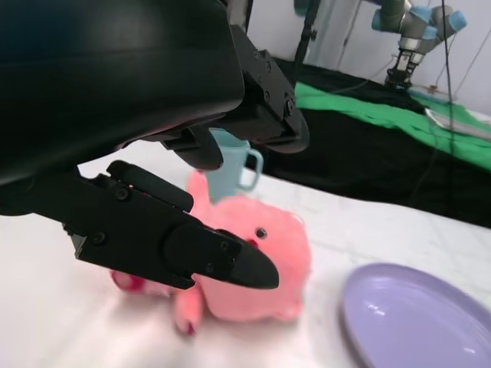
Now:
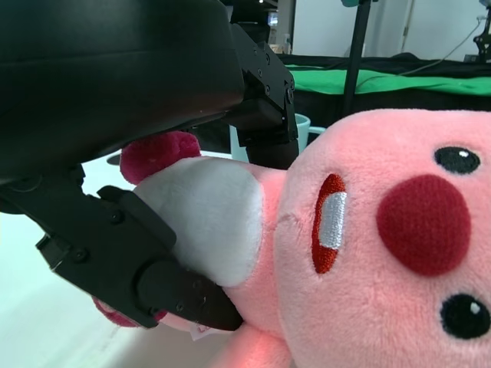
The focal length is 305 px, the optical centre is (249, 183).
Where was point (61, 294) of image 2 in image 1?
hidden
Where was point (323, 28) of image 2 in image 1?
[276, 26]
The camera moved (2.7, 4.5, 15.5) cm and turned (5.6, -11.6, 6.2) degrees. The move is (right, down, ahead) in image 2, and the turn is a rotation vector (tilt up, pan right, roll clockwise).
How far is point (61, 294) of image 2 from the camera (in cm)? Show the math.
In image 1: hidden, so can't triangulate
Depth ≈ 20.0 cm
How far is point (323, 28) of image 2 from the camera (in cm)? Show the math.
In image 1: (276, 26)
Lens distortion: small
Without the rotation = (276, 26) rotated by (-5.6, 11.6, -6.2) degrees = (322, 52)
Shift in y = 52 - 28 = 24 px
Pixels from centre = 52 - 183 = -131 px
Depth = (focal length * move down - pixels from centre * move ahead) / shift = (305 * 4.5 - (-131) * 15.5) / 24 = (1372.5 - (-2030.5)) / 24 = 3403 / 24 = 141.8 cm
